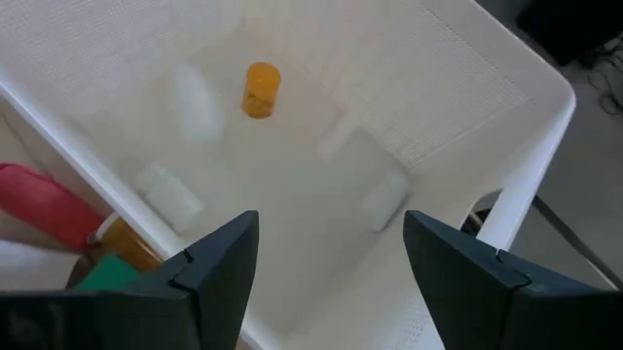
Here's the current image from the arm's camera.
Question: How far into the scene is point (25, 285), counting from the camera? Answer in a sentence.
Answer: The camera is separated from point (25, 285) by 259 mm.

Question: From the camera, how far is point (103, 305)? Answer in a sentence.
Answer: The photo places point (103, 305) at a depth of 34 mm.

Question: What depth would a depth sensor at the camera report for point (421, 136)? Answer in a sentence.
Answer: From the viewpoint of this photo, point (421, 136) is 373 mm away.

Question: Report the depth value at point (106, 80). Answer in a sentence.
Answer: The distance from the camera to point (106, 80) comes out to 322 mm.

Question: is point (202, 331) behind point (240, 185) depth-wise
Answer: no

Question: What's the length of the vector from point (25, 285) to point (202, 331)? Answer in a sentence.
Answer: The estimated distance from point (202, 331) to point (25, 285) is 299 mm.

